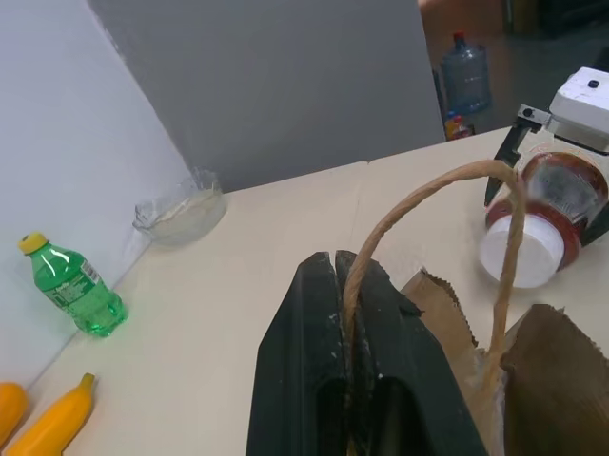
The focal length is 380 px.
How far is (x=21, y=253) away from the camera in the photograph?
493 mm

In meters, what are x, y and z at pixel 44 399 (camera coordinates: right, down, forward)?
(-0.317, 0.208, 0.451)

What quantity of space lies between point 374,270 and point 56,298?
1.673ft

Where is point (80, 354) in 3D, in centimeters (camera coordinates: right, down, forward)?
(-30.1, 16.9, 49.9)

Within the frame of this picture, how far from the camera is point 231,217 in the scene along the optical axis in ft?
2.124

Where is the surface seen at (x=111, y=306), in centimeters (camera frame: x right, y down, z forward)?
(-26.3, 10.5, 51.1)

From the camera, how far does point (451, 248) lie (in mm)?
376

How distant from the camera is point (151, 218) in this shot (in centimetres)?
68.0

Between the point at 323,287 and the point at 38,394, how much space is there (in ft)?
1.804

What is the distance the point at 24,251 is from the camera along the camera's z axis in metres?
0.442

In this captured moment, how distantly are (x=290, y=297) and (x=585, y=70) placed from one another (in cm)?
28.9

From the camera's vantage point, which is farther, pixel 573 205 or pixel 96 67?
pixel 96 67

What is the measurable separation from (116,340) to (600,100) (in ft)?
1.839

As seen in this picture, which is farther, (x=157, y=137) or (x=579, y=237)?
(x=157, y=137)

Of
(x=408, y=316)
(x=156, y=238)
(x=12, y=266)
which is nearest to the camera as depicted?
(x=408, y=316)

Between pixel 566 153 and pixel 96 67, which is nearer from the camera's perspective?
pixel 566 153

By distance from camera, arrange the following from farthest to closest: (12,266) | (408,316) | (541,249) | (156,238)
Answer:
(156,238) > (12,266) > (541,249) > (408,316)

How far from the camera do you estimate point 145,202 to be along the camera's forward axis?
0.708 metres

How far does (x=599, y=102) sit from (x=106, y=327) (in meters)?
0.575

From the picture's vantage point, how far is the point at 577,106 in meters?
0.243

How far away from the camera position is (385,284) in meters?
0.073

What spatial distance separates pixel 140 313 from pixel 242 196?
27.8cm

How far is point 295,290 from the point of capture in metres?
0.074
